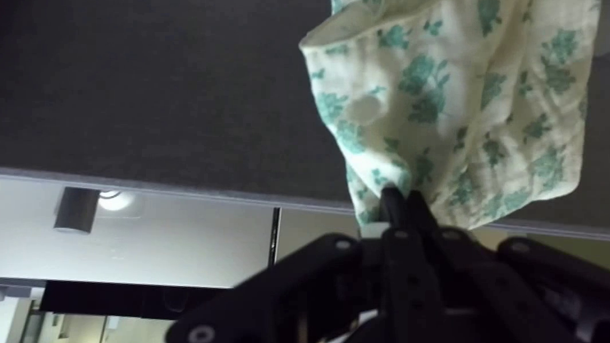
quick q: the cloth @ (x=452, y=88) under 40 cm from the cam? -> Yes
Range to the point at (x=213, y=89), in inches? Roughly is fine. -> Approximately 22 in
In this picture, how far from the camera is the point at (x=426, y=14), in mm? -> Approximately 156 mm
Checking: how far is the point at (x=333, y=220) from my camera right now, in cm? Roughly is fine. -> Approximately 76 cm
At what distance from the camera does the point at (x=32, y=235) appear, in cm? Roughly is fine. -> Approximately 80 cm
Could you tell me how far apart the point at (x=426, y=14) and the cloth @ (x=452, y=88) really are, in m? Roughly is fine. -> Approximately 0.03 m
